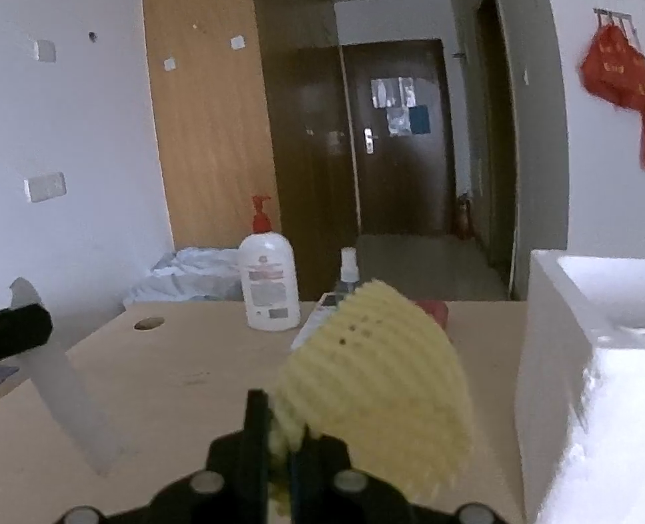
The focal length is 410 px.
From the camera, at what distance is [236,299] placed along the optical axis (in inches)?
61.31

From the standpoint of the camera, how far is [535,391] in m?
0.281

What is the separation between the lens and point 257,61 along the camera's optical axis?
5.393ft

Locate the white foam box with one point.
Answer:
(635, 396)

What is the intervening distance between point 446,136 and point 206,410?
3979 mm

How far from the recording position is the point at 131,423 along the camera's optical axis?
0.389 meters

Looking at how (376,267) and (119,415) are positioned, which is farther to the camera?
(376,267)

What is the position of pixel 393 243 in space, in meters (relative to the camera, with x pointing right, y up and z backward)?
(0.696, 0.182, -3.949)

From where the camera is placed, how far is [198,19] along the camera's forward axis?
1624 millimetres

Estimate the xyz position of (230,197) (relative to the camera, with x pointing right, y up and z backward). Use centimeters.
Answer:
(-42.3, 30.3, -185.8)

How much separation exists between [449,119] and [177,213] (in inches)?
117.04

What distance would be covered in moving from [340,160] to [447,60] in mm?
1645

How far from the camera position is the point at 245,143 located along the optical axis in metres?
1.769

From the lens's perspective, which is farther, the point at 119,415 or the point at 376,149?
the point at 376,149

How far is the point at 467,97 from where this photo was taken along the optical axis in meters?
3.536

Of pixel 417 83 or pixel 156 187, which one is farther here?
pixel 417 83

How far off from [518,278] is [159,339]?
2231mm

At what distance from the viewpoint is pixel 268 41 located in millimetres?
1735
